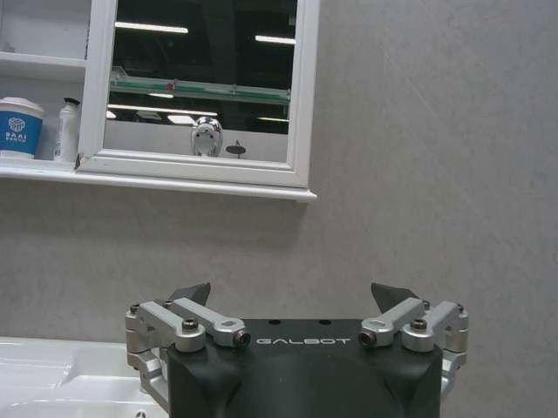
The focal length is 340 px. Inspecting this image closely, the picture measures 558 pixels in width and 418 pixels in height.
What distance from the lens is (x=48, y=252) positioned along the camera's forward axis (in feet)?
2.466

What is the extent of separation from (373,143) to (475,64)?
0.319 m

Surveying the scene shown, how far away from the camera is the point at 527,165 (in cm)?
81.2

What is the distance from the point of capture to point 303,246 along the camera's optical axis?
2.563 ft

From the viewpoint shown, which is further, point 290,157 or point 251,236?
point 251,236

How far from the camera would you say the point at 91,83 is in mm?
664

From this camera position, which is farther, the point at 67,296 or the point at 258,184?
the point at 67,296

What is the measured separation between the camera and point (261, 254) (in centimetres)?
77.7

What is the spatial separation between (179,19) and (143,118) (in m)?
0.219

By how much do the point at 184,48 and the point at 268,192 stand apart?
0.349 meters

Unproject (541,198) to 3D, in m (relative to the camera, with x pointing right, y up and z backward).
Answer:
(0.643, 0.033, -0.810)

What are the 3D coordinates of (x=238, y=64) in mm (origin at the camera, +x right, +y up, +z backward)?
(-74, 306, -705)

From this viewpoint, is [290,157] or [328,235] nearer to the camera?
[290,157]

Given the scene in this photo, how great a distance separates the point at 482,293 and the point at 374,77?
57.1cm

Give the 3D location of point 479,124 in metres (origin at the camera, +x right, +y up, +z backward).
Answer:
(0.492, 0.211, -0.811)

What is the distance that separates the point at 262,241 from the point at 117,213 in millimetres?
332

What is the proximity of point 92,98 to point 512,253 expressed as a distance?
0.987 meters

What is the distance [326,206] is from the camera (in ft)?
2.582

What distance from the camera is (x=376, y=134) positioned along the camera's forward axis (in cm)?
79.8

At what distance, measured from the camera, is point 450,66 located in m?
0.811

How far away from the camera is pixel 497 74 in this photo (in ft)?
2.670
